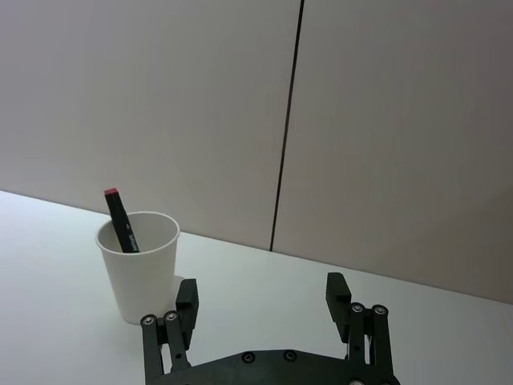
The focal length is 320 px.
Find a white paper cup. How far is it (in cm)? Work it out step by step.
Position in the image: (139, 276)
Endpoints: (109, 277), (175, 255)
Size in pixels = sqrt((175 - 109)^2 + (277 - 255)^2) = 70 px
Physical size: about 7.3 cm
Depth = focal length * physical size / size in pixels = 320 * 7.3 / 70 = 33.4 cm
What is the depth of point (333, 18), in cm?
37.5
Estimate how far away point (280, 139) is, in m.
0.449
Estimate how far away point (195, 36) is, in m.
0.424
